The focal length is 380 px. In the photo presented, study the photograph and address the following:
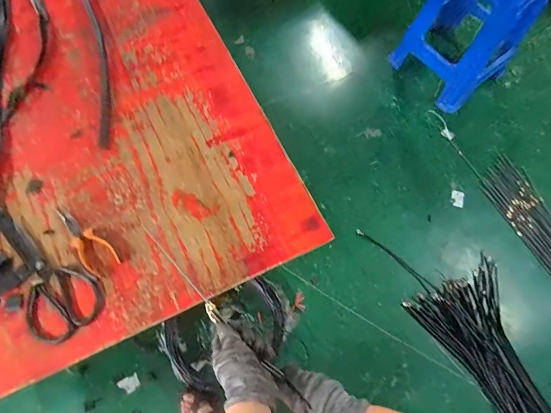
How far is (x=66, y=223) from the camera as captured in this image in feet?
2.123

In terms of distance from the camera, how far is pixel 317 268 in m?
1.387

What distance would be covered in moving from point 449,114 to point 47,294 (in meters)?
1.613

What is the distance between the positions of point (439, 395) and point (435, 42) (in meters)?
1.629

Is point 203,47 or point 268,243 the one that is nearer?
point 268,243

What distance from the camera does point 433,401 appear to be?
122.7 centimetres

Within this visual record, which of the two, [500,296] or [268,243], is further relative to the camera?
[500,296]

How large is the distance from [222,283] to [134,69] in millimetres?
487

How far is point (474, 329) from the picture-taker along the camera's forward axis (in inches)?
51.68

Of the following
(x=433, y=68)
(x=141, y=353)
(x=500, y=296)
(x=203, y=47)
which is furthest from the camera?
(x=433, y=68)

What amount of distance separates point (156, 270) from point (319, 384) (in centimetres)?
31.8

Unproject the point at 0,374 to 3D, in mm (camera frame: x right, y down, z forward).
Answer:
(-410, 251, 553)

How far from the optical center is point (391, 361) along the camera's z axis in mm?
1282

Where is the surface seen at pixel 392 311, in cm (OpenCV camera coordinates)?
(41.8, 37.6, 135.5)

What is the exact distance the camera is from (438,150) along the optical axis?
1.581 metres

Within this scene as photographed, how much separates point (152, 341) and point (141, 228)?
2.512 ft

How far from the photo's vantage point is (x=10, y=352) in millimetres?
565

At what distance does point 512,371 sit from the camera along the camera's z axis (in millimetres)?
1281

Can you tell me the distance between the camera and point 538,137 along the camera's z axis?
1610 mm

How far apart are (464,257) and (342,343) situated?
0.568 metres

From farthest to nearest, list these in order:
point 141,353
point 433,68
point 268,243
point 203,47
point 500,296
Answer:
point 433,68 > point 500,296 > point 141,353 > point 203,47 > point 268,243

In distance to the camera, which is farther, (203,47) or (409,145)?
(409,145)

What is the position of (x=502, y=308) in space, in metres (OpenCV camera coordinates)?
(0.825, 0.373, 1.384)
